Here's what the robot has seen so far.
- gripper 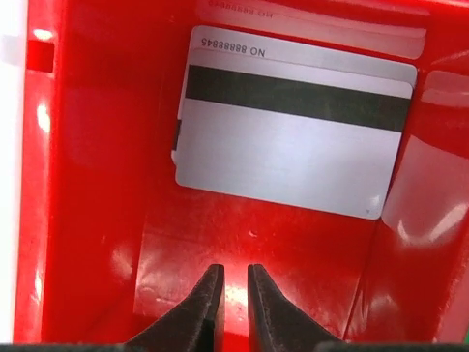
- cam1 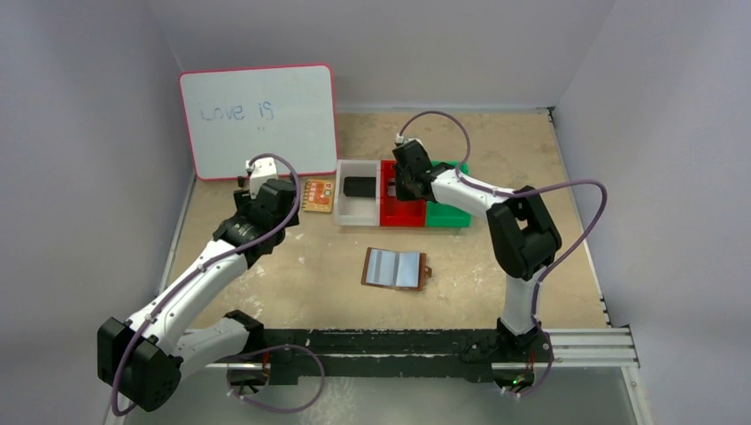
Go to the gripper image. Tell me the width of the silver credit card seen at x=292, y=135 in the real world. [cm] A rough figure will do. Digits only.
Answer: 6
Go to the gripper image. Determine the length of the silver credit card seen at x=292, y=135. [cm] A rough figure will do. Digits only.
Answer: 9
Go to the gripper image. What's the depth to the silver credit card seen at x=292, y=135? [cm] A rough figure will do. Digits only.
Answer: 16
